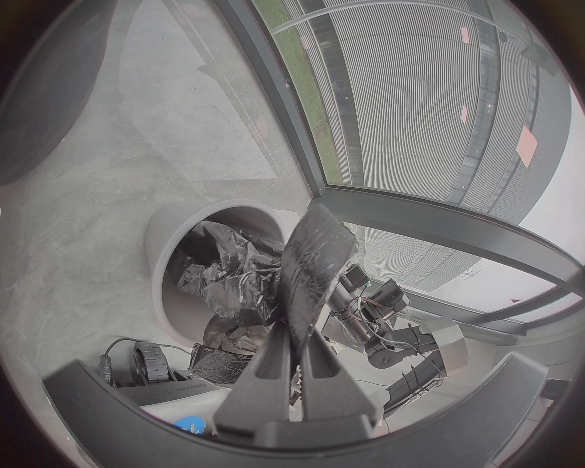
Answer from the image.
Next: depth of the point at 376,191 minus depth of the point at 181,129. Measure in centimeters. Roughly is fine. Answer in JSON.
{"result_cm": 40}
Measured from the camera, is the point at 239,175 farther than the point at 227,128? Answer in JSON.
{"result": true}
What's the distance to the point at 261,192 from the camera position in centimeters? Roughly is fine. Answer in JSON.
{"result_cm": 52}
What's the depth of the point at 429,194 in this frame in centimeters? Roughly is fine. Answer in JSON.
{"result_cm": 52}
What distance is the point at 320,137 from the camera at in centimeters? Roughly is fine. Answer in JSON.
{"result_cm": 57}
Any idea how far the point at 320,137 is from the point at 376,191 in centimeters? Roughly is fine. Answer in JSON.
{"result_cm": 34}
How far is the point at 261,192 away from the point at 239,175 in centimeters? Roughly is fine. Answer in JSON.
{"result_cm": 10}
